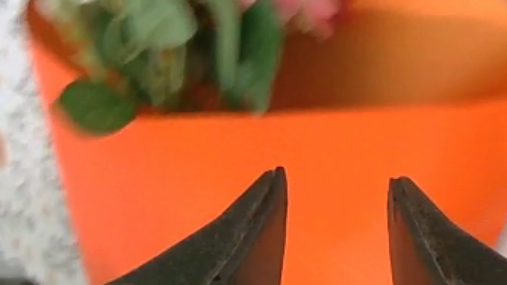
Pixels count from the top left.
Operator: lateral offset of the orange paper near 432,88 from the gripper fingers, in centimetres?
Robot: 3.7 centimetres to the right, roughly.
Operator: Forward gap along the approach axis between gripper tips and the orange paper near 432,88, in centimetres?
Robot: I'd say 7.9 centimetres.
